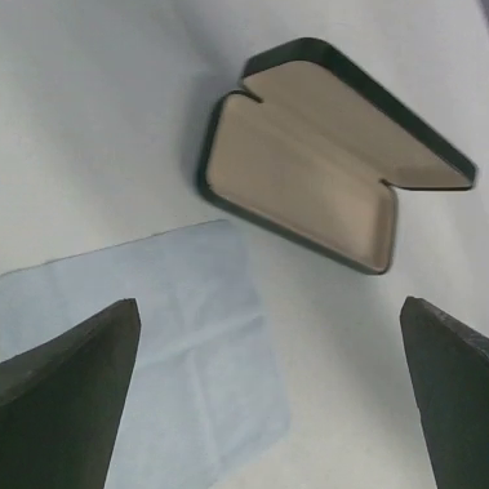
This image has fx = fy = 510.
the case at pixel (x=311, y=145) width ... 104 mm.
distance camera to the case at pixel (x=311, y=145) ... 342 mm.
depth of the pale blue cloth at pixel (x=205, y=409) ... 267 mm.
